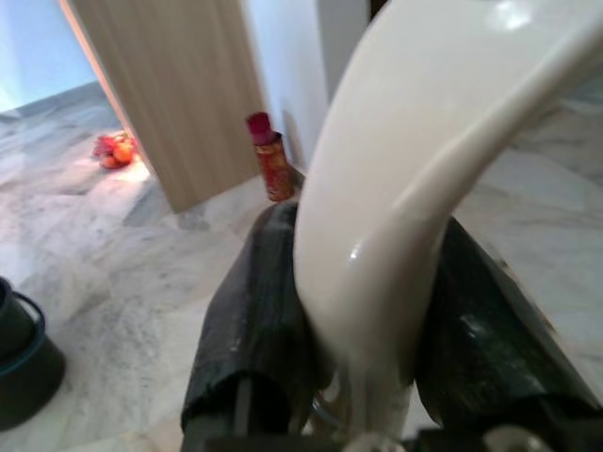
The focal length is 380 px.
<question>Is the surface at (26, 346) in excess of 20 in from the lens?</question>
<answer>yes</answer>
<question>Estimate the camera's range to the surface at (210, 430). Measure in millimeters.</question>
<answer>Close to 79 mm.</answer>
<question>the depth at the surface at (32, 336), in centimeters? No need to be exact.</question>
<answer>Its depth is about 88 cm.</answer>
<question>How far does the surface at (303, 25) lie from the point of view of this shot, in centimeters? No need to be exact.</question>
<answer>Depth: 93 cm.</answer>
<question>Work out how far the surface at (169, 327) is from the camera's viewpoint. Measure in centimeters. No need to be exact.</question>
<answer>It's about 103 cm away.</answer>
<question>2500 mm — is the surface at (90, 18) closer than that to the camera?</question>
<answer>yes</answer>
